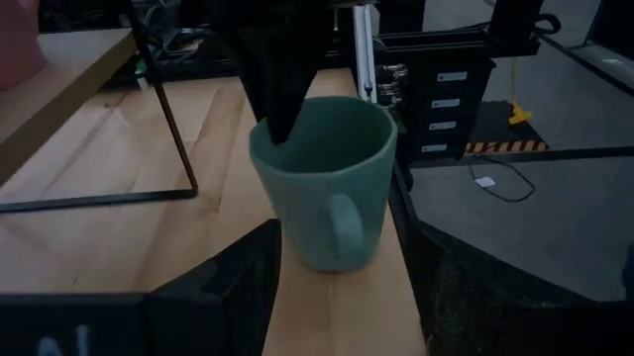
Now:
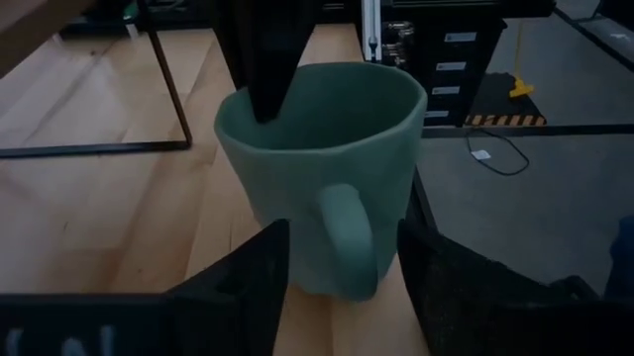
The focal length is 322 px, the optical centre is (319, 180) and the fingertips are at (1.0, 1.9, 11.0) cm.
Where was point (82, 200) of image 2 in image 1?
[93, 250]
